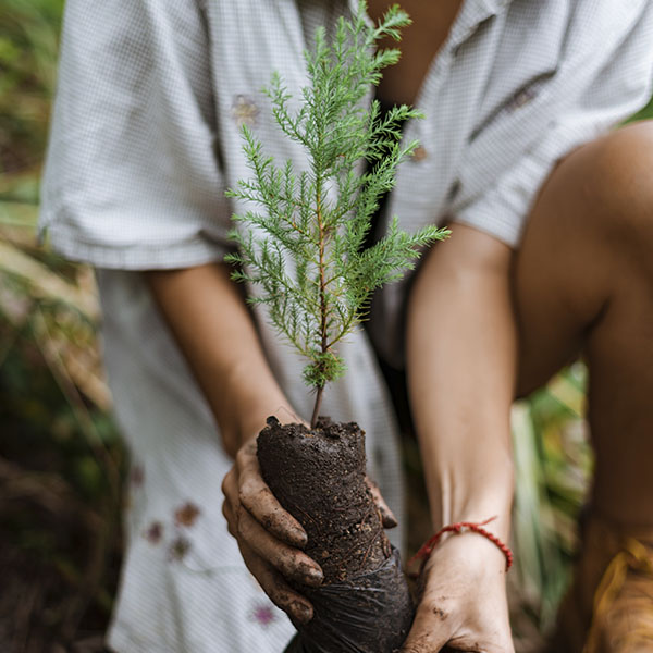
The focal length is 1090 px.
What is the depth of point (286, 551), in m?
0.597
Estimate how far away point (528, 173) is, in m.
0.807
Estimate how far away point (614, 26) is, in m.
0.759
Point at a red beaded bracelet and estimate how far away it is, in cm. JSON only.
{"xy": [458, 529], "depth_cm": 68.0}
